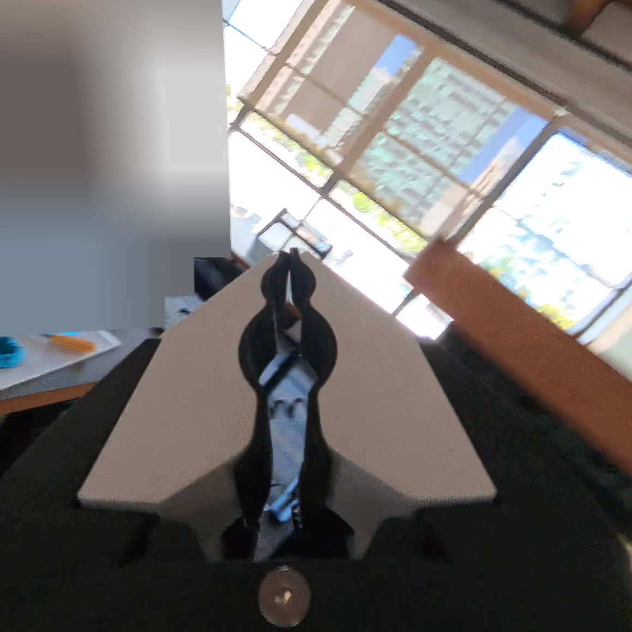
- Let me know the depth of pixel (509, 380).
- About 14.7 in.
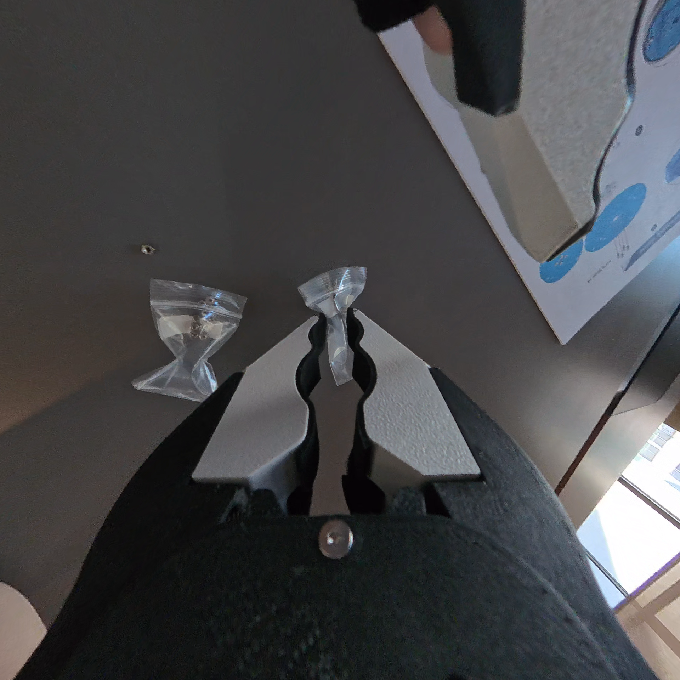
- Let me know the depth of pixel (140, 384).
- About 5.0 in.
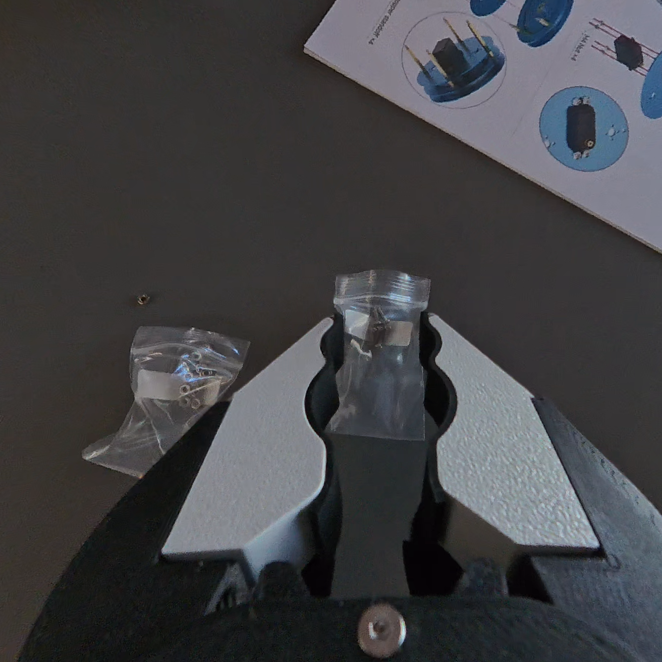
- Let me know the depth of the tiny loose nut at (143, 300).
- About 6.6 in.
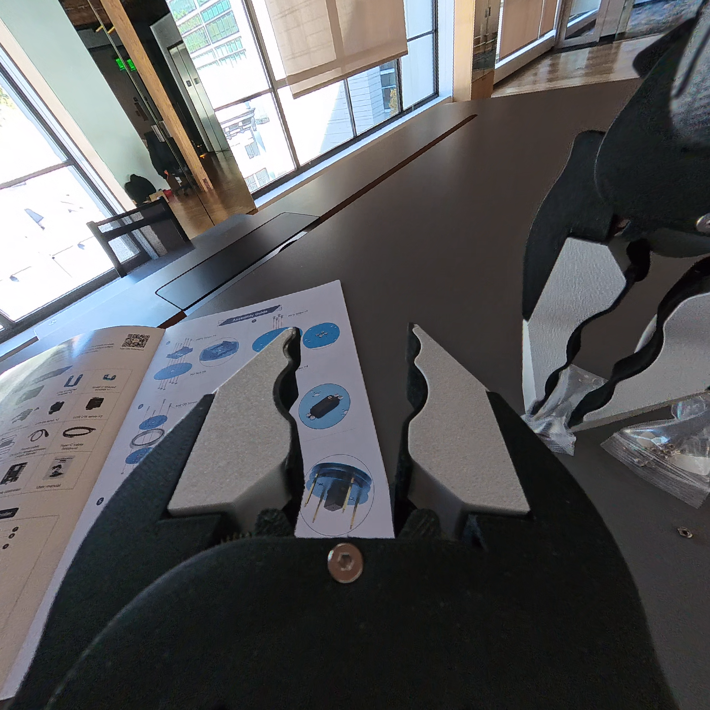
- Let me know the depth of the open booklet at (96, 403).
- About 10.3 in.
